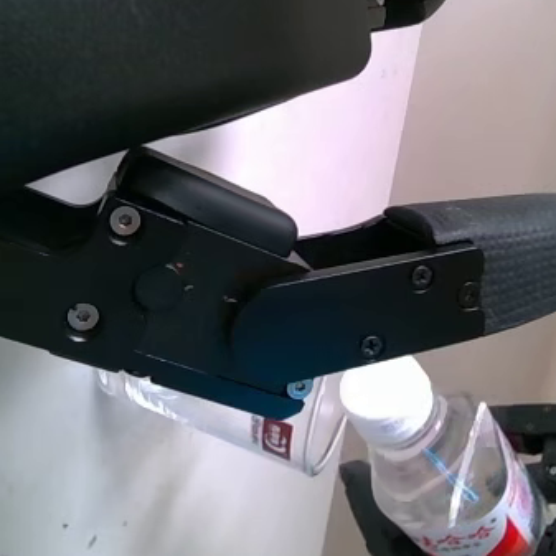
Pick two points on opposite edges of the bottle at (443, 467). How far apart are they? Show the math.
Real size ≈ 5.8 cm
Edge pixels: (380, 507), (501, 431)
Size in pixels = √((501 - 380)² + (507 - 431)²) = 143 px
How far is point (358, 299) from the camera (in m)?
0.097
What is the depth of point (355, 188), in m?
0.548
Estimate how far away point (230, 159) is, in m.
0.303
